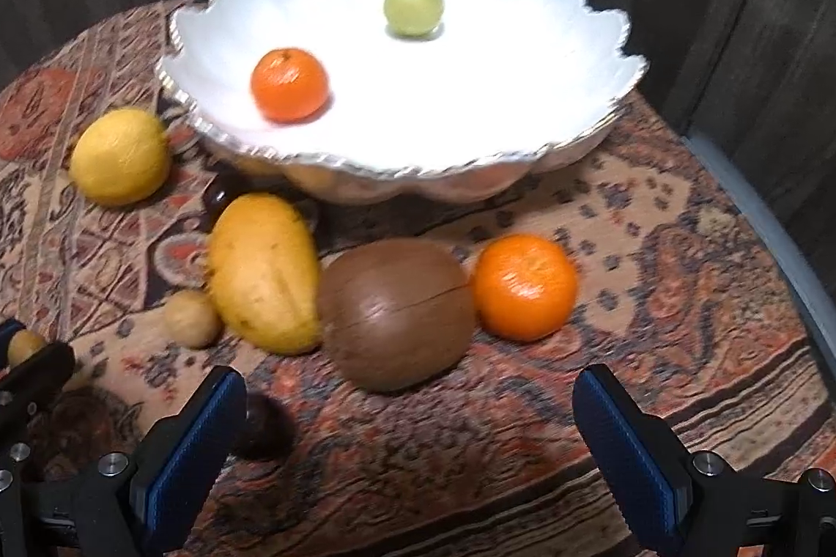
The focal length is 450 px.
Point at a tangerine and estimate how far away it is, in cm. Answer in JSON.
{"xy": [526, 279], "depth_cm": 17.3}
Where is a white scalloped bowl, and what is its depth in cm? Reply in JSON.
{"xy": [522, 80], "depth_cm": 29.5}
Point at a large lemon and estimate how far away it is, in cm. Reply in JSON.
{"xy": [119, 163], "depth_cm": 19.9}
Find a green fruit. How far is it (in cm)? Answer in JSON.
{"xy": [412, 7], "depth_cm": 29.4}
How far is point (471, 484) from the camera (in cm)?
15.6
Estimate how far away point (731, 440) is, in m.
0.154
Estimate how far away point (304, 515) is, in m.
0.146
